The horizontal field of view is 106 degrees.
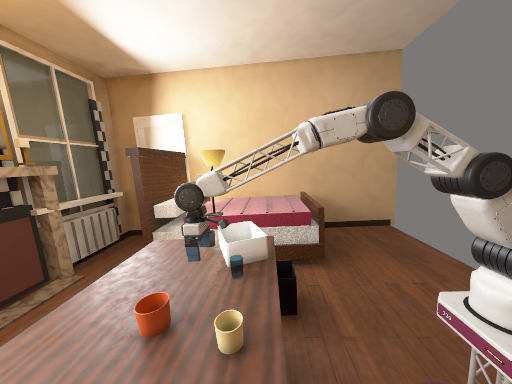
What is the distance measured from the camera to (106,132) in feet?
11.24

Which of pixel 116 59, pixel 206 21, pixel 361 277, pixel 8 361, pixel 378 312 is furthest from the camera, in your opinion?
pixel 116 59

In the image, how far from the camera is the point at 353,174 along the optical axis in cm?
345.7

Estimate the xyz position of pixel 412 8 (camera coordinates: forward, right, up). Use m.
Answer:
(2.257, 1.828, 2.143)

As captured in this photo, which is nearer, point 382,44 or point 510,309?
point 510,309

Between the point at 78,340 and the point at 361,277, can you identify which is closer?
the point at 78,340

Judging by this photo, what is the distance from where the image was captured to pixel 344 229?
348.3 cm

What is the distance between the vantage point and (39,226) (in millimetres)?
2288

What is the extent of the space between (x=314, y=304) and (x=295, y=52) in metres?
3.44

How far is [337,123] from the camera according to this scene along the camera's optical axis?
54.6 centimetres

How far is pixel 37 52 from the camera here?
243.6 cm

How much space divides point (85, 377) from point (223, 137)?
3.34 meters

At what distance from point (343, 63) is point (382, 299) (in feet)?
11.26

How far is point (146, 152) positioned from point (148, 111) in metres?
1.60

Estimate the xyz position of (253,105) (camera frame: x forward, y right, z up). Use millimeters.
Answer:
(3376, -44, 1511)

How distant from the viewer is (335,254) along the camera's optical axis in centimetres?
260.4

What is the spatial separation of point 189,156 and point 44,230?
212.9cm

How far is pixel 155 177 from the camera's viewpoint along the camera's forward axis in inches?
101.20

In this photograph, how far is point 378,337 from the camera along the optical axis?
1380 mm

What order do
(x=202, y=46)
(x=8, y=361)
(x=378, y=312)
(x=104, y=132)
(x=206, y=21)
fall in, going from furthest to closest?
(x=104, y=132), (x=202, y=46), (x=206, y=21), (x=378, y=312), (x=8, y=361)

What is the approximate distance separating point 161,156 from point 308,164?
2395 millimetres

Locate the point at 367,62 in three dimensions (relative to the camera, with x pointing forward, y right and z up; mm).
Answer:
(3171, 1830, 2125)

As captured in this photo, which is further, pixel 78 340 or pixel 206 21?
pixel 206 21
